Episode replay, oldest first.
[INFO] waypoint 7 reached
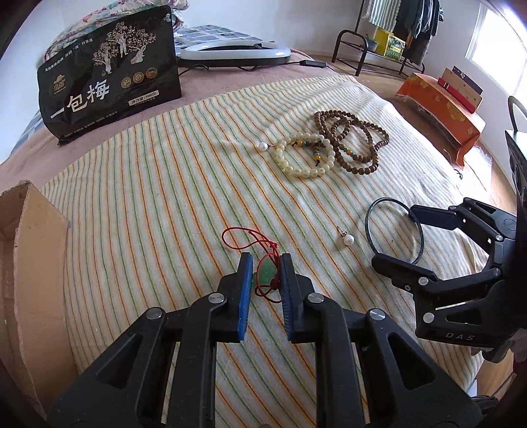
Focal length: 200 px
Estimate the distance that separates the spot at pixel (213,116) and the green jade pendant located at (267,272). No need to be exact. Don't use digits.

eighteen centimetres

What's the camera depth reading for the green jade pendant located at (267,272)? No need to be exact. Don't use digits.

thirteen centimetres

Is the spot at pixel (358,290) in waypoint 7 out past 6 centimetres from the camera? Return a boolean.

true

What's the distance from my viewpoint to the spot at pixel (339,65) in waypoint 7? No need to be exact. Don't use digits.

one hundred forty-two centimetres

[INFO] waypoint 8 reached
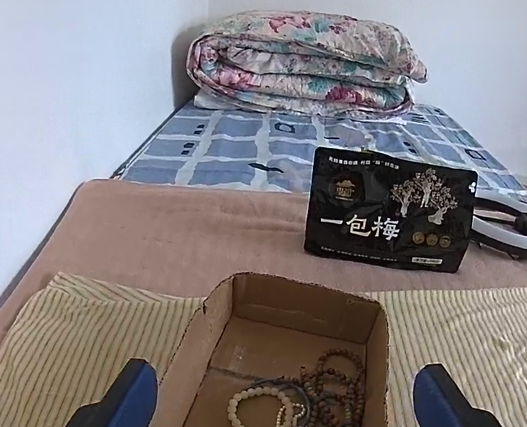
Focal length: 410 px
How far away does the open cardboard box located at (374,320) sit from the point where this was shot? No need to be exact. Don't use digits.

forty centimetres

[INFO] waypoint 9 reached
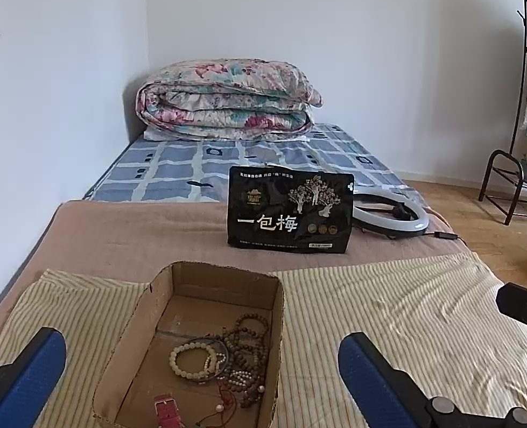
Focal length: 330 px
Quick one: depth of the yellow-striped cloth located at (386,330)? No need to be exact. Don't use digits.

forty-six centimetres

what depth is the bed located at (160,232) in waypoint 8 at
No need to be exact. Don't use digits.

sixty centimetres

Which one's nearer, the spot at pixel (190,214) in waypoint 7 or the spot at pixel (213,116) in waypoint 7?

the spot at pixel (190,214) in waypoint 7

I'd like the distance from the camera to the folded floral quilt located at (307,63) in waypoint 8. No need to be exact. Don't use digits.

one hundred twenty centimetres

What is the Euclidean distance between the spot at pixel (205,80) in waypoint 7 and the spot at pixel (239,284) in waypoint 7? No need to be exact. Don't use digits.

thirty-three centimetres

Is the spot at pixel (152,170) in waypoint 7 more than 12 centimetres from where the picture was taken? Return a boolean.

true

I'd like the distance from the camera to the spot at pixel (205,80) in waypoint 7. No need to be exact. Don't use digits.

twenty-eight centimetres

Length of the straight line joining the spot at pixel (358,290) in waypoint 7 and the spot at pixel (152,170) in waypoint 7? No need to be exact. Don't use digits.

twenty centimetres

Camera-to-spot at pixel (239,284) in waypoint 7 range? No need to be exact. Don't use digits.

nine centimetres

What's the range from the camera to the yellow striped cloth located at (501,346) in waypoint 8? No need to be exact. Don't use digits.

forty-two centimetres

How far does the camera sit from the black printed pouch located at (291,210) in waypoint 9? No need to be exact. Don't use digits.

sixty-one centimetres

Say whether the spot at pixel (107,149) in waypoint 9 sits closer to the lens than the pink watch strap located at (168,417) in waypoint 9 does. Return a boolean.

false

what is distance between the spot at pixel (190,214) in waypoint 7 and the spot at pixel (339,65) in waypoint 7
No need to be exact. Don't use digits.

one hundred ninety-seven centimetres

